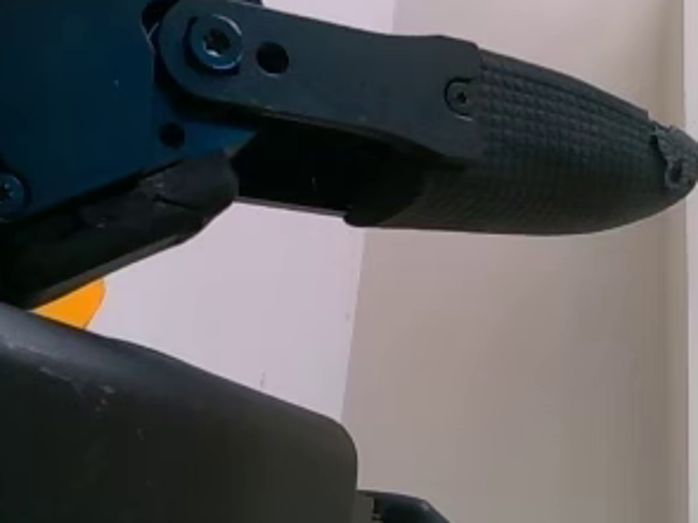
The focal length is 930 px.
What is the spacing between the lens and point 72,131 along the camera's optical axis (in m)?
0.08

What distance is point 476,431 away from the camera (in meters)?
0.73

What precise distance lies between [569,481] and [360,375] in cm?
17.3

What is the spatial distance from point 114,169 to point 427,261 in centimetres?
69.9

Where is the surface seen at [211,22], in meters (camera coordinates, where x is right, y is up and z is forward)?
(-0.013, 0.023, 0.086)

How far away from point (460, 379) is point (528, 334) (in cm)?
6.5

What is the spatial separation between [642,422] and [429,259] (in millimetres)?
203

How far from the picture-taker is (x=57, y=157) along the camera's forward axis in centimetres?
8.1

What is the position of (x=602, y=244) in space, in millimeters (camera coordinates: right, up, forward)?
(205, 15, 774)

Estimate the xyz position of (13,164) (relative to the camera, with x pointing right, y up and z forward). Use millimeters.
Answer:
(-29, 8, 79)

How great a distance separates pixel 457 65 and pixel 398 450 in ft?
2.15

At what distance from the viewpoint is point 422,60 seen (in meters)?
0.10

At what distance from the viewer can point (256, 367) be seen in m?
0.53

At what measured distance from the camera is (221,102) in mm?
86

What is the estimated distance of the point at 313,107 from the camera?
0.09m

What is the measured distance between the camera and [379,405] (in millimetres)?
741

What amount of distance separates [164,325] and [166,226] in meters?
0.33

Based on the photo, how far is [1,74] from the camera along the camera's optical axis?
0.08m
